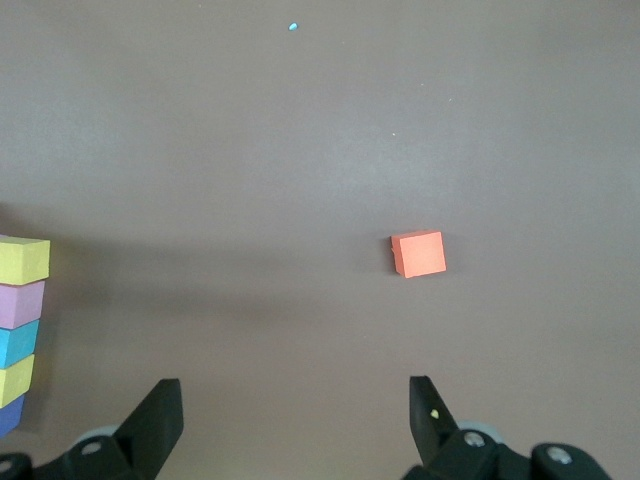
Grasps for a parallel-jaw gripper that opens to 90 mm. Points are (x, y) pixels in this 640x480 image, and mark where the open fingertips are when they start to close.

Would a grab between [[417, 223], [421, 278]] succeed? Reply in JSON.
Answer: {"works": true}

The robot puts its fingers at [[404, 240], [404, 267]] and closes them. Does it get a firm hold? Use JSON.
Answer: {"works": false, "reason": "too_narrow"}

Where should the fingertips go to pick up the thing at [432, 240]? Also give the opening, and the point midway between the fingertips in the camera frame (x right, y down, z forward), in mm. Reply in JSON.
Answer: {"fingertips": [[390, 264], [443, 241]], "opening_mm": 89, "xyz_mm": [144, 17, 591]}

